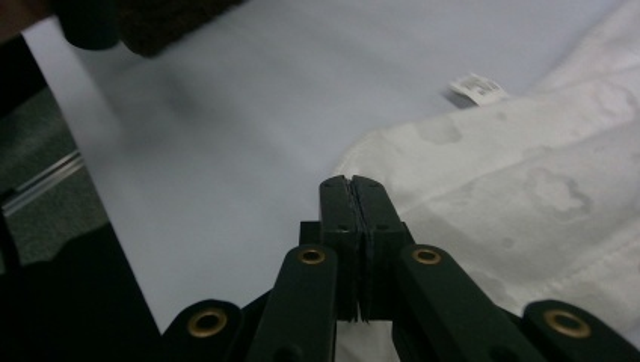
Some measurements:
From the camera's viewpoint, the farther of the spot at (141, 287) and the spot at (518, 255) is the spot at (141, 287).
From the viewpoint of this photo, the spot at (560, 204) is 11.2 cm away.
Going straight from the spot at (560, 204) to the spot at (518, 255) covers 3.5 cm.
From where the picture was taken, the spot at (616, 94) is about 14.2 cm away.
Checking the spot at (147, 293) against the spot at (273, 27), the one with less depth is the spot at (147, 293).
